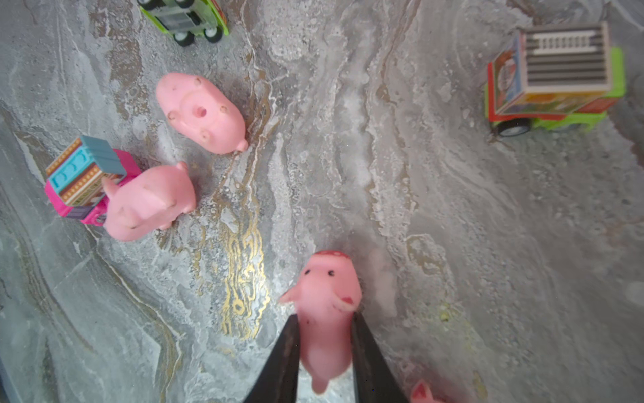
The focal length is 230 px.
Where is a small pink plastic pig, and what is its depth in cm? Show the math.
Location: (204, 116)
Opposite edges: (183, 134), (222, 94)
Apparent span = sqrt((222 - 183)^2 + (134 - 94)^2) = 56 px
True span: about 2.9 cm
Depth = focal length * true span / apparent span = 230 * 2.9 / 56 = 11.9 cm
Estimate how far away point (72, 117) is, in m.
0.168
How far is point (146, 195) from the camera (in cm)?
11.8
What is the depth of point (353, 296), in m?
0.093
